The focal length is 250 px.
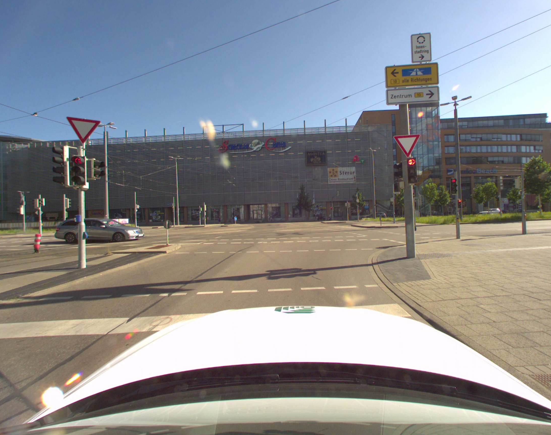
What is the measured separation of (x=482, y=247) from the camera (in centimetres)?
844

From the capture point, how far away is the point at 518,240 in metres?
9.69

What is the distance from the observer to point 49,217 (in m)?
74.3

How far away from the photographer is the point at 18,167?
71.3 meters

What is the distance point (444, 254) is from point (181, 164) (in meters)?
67.1

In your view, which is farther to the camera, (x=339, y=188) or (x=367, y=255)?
(x=339, y=188)

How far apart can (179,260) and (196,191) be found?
60301 millimetres

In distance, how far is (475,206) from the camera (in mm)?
62820

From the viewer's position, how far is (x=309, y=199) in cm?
5250

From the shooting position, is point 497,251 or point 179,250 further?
point 179,250

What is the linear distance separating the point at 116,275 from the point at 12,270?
3657 mm

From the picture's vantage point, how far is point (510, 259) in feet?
20.5

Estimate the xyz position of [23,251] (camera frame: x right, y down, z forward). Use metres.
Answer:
(-11.98, 1.58, 12.67)

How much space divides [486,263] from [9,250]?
20221 millimetres

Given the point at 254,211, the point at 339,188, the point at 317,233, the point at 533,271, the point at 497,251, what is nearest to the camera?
the point at 533,271

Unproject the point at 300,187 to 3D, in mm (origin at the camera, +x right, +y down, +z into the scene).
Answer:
(5683, -6570, 54224)

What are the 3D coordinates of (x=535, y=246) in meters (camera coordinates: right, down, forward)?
(9.13, 1.01, 8.03)

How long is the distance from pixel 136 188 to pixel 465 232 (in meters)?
72.5

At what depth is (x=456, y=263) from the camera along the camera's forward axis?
6.40 meters

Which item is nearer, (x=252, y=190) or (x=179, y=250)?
(x=179, y=250)

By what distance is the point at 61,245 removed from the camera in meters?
15.1

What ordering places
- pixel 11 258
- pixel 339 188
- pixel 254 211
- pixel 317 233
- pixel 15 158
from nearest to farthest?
pixel 11 258
pixel 317 233
pixel 339 188
pixel 254 211
pixel 15 158

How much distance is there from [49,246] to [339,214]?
5741cm
